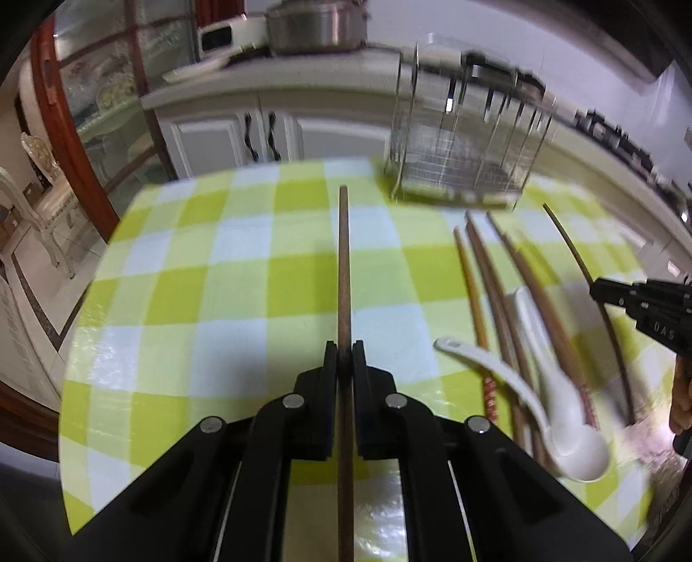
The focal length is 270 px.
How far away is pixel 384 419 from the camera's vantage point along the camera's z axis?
72mm

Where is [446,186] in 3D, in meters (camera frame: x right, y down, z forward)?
(0.099, -0.097, 0.238)

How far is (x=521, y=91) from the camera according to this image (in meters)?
0.14

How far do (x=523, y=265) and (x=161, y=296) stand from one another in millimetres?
340

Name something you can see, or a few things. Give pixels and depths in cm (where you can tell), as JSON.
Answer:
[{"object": "spoons", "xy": [558, 415]}, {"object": "rack", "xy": [462, 143], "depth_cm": 20.9}, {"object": "dark brown chopstick", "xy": [343, 268], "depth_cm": 16.2}, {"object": "green-and-white checked table", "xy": [216, 302], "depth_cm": 19.3}, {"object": "metal cooker", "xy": [315, 26]}, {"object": "chair", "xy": [47, 207]}]

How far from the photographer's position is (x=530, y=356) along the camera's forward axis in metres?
0.17

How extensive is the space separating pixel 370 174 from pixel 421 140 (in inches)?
3.73

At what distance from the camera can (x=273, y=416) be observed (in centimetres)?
6.8

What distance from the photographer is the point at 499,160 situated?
8.78 inches

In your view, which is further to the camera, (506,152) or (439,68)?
(506,152)

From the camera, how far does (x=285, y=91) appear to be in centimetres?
42.6

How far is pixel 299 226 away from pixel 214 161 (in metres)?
0.58

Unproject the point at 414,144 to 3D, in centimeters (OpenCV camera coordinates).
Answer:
(6.5, -13.2, 22.0)

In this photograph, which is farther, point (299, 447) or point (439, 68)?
point (439, 68)

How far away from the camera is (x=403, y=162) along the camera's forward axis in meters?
0.23

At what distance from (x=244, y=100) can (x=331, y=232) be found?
473mm

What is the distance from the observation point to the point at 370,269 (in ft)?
0.70
